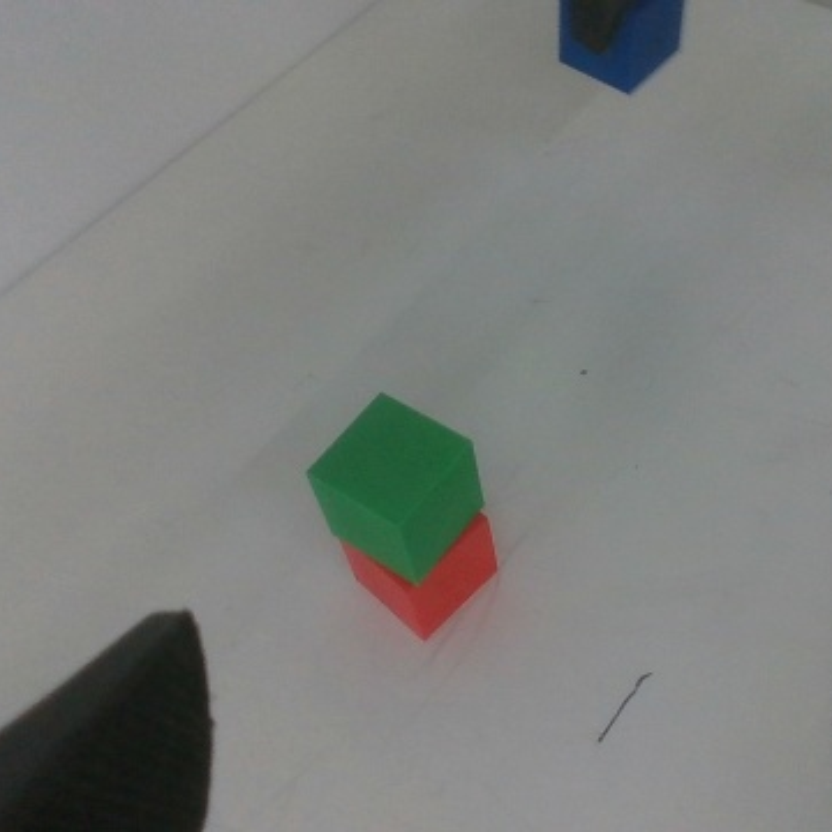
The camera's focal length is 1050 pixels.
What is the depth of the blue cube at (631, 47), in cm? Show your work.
Real span ≈ 5.6 cm
Endpoints: (560, 47), (678, 47)
Span in pixels = 678 - 560 = 118 px
Depth = focal length · real span / span in pixels = 1050 · 5.6 / 118 = 49.8 cm
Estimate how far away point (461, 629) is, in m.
0.505
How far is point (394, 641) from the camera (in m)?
0.506
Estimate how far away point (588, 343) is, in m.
0.616
